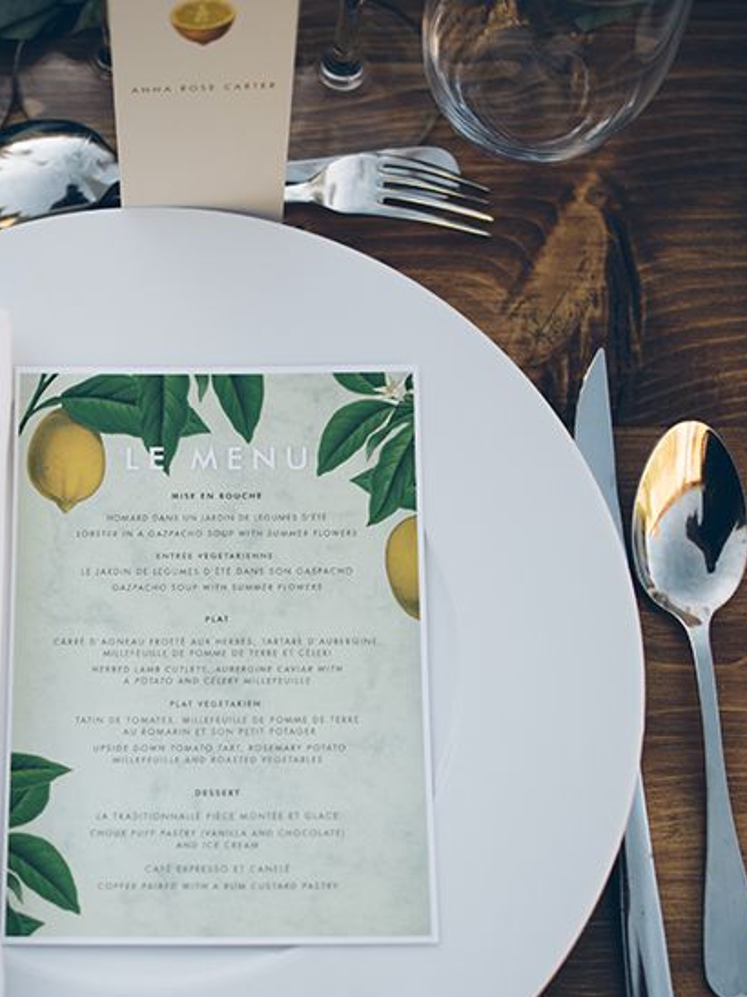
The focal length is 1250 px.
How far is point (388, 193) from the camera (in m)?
0.625
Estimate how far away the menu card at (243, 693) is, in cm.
51.8
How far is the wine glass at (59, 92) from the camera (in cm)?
64.6
